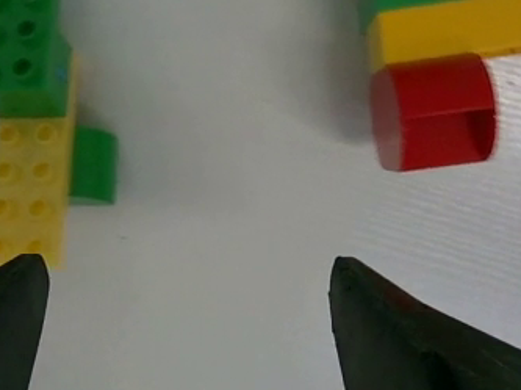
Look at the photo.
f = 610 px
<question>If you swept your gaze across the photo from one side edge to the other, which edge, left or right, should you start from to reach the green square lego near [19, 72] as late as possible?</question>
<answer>right</answer>
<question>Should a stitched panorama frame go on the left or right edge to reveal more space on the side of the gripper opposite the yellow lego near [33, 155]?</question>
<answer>right</answer>
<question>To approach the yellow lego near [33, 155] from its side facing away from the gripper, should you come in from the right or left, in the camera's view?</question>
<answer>left</answer>
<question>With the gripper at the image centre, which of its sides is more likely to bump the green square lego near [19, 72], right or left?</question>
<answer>left</answer>
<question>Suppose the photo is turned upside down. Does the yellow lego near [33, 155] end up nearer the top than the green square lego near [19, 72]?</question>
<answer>yes</answer>
